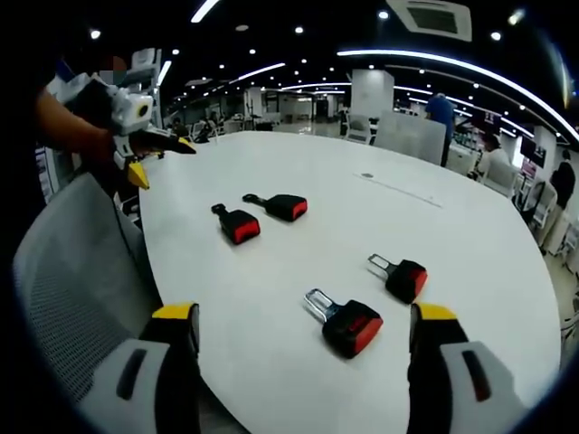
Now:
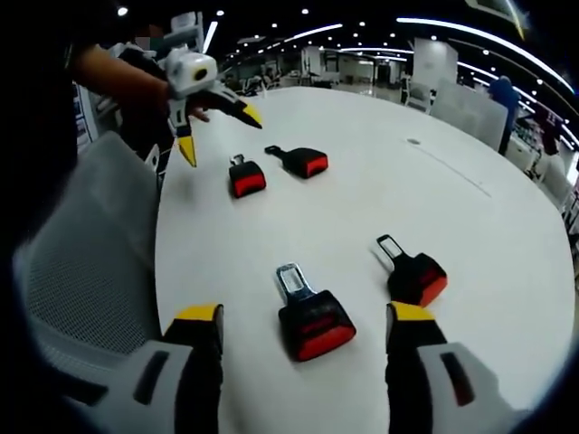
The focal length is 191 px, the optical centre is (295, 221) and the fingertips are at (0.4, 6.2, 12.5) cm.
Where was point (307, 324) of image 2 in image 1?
[351, 324]
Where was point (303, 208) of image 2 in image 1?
[299, 246]
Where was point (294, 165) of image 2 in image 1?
[279, 210]
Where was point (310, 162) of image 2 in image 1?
[294, 206]
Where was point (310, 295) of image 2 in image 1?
[339, 307]
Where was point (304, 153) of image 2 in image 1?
[285, 199]
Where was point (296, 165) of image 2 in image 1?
[282, 210]
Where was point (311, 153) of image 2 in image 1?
[291, 198]
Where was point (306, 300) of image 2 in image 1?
[340, 311]
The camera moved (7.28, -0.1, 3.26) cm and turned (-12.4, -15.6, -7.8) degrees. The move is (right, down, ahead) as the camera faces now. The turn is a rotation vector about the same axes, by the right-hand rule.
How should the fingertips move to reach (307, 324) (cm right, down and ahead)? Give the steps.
In image 1: (351, 324)
Lens distortion: large, but it mostly cancels out here
Corrected for the turn = (351, 324) rotated by (12.4, 15.6, 7.8) degrees = (392, 294)
Disparity in x = 392 - 307 = 85 px
Pixels from centre = 392 - 295 = 97 px
Depth = (focal length * move right - pixels from centre * move ahead) / disparity = (191 * 7.28 - 97 * 3.26) / 85 = (1390.48 - 316.22) / 85 = 1074.26 / 85 = 12.6 cm
Right of the camera ~ 0.9 cm
Down from the camera ~ 7.5 cm
Offset = (right, down, depth) - fingertips = (0.9, 7.5, 12.6) - (0.4, 6.2, 12.5) = (0.5, 1.3, 0.1) cm
Would the fingertips close on that exact spot? maybe
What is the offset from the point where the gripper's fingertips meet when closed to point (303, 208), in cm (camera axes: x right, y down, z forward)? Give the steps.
In image 1: (299, 246)
Lens distortion: small
Corrected for the turn = (299, 246) rotated by (12.4, 15.6, 7.8) degrees = (352, 209)
Disparity in x = 352 - 303 = 49 px
Pixels from centre = 352 - 295 = 57 px
Depth = (focal length * move right - pixels from centre * move ahead) / disparity = (191 * 7.28 - 57 * 3.26) / 49 = (1390.48 - 185.82) / 49 = 1204.66 / 49 = 24.6 cm
Right of the camera = (x - centre x) * depth / focal length = (303 - 295) * 24.6 / 191 = 1.0 cm
Down from the camera = (y - centre y) * depth / focal length = (208 - 221) * 24.6 / 191 = -1.7 cm
Offset = (right, down, depth) - fingertips = (1.0, -1.7, 24.6) - (0.4, 6.2, 12.5) = (0.6, -7.9, 12.1) cm
Would the fingertips close on that exact spot? no
